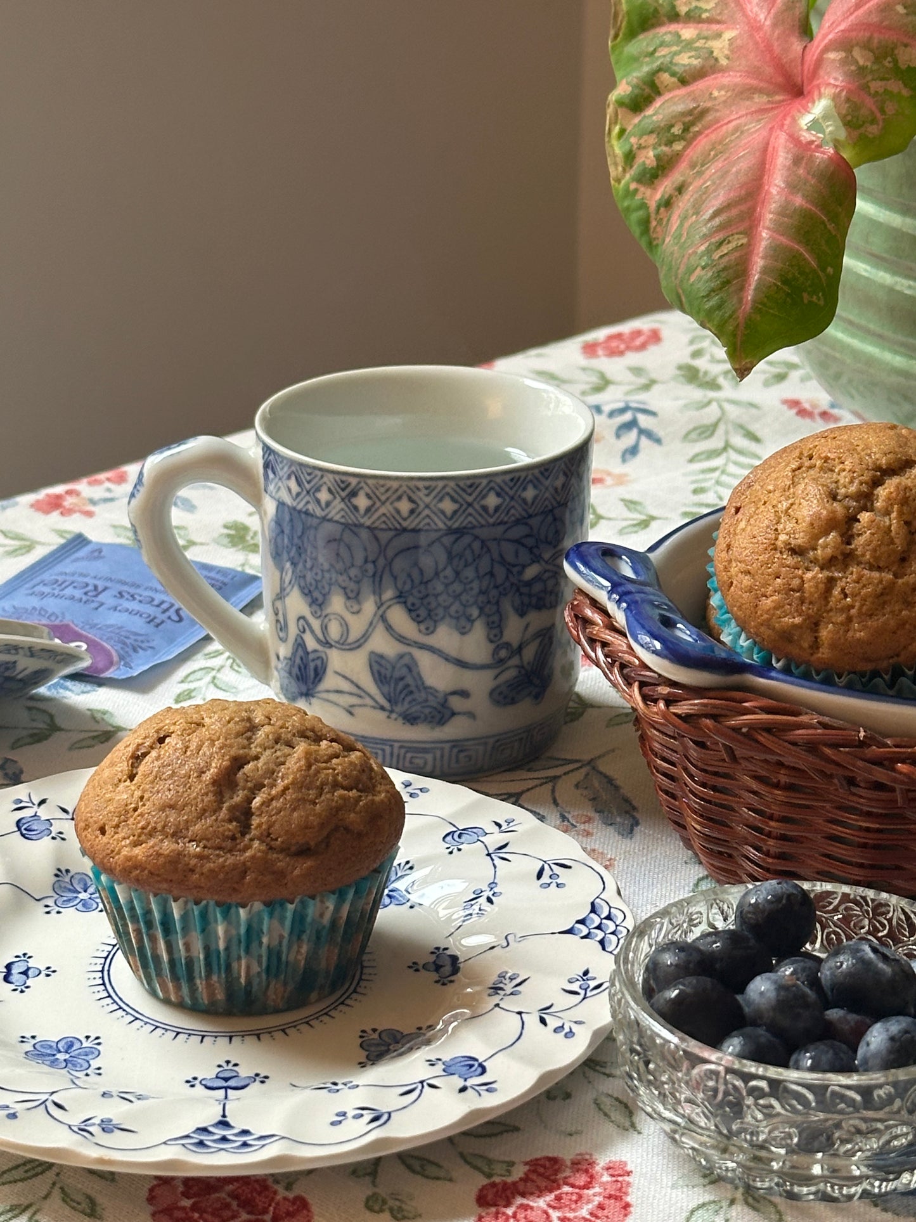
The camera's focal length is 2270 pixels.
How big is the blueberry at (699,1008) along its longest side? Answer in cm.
1.8

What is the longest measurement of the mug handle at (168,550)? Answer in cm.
6.7

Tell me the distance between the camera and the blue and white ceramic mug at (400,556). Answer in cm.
57.4

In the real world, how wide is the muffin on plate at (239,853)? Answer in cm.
7.3

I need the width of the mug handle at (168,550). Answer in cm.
3.3

